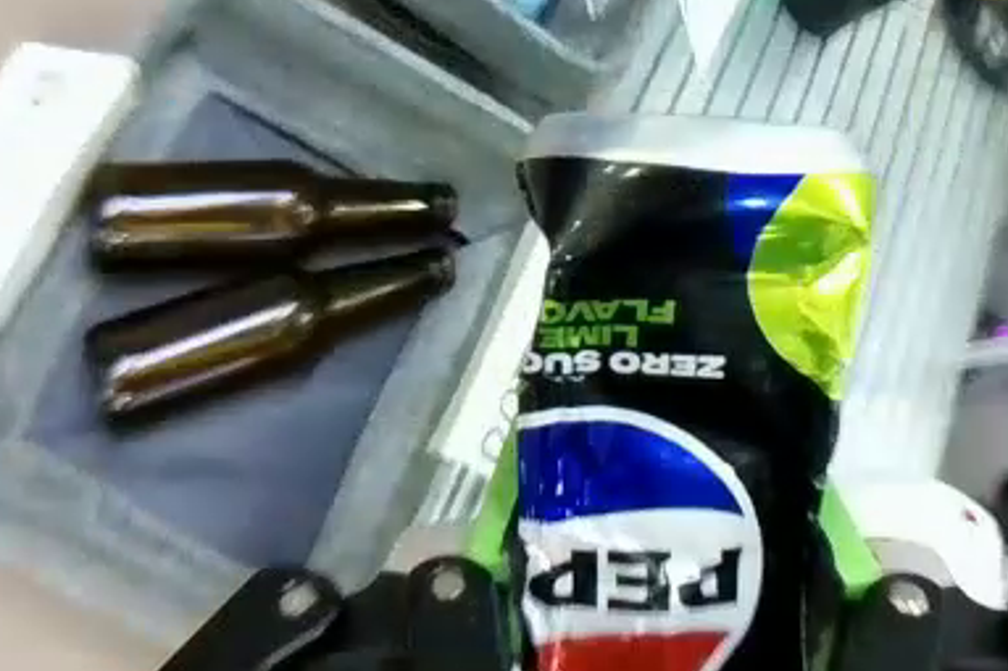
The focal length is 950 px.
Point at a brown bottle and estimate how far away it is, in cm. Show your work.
Position in the image: (214, 338)
Edges: (261, 280), (287, 369)
Size in pixels = √((287 − 261)² + (369 − 280)²) = 93 px
Actual size ≈ 4.6 cm
Distance = focal length × actual size ÷ size in pixels = 950 × 4.6 ÷ 93 = 47.0 cm
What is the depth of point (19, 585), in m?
0.389
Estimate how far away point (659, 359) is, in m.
0.117
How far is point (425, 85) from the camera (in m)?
0.496
